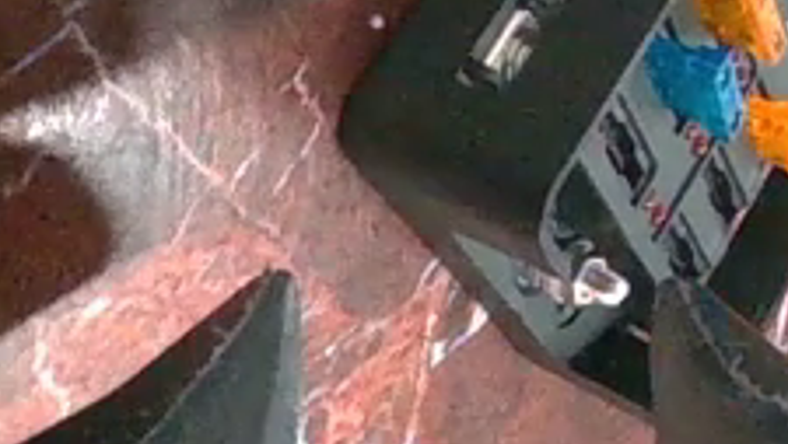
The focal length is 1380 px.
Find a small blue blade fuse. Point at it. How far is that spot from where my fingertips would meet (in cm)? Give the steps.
Where the fingertips would meet: pixel (422, 291), depth: about 15.0 cm
Small blue blade fuse: pixel (691, 78), depth: about 18.0 cm
Ahead = object depth - fingertip depth = 18.0 - 15.0 = 3.0 cm
Right of the fingertips: about 3.4 cm
Down from the fingertips: about -2.4 cm
Straight-line distance = sqrt(ahead^2 + right^2 + down^2) = sqrt(3.0^2 + 3.4^2 + (-2.4)^2) = 5.1 cm
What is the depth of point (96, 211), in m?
0.145
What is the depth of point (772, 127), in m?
0.211
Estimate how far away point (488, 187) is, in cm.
15.8
